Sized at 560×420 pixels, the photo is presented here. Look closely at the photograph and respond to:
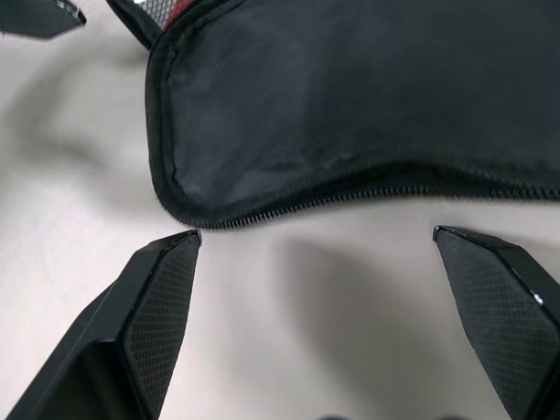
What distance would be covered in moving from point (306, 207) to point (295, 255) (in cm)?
1.8

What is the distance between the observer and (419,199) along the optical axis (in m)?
0.12

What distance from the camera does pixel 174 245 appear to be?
8.4 cm

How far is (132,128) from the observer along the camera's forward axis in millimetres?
190

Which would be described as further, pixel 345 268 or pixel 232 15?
pixel 232 15

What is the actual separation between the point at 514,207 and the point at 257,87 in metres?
0.11

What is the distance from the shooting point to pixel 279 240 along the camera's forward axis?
13.0 cm

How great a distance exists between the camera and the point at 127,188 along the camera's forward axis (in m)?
0.17

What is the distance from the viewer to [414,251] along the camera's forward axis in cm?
11.1

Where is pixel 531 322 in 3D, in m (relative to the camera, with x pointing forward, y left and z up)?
(0.065, -0.045, -0.020)

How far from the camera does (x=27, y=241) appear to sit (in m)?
0.17

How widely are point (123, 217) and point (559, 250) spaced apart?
16.2 centimetres

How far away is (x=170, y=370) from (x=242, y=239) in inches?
2.49

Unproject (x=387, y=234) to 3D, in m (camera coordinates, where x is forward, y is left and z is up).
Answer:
(0.117, -0.035, -0.008)

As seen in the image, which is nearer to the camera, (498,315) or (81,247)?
(498,315)

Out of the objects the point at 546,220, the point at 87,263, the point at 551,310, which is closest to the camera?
the point at 551,310

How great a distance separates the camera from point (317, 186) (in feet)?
0.42

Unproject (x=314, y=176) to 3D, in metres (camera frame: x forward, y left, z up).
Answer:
(0.128, -0.012, 0.012)

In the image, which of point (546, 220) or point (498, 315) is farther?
point (546, 220)

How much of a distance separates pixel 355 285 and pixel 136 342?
0.07 metres

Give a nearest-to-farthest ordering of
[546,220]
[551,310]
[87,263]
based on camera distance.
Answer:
[551,310] → [546,220] → [87,263]

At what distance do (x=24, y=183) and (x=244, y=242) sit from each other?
0.14 metres

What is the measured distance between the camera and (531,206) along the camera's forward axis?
10.6 centimetres
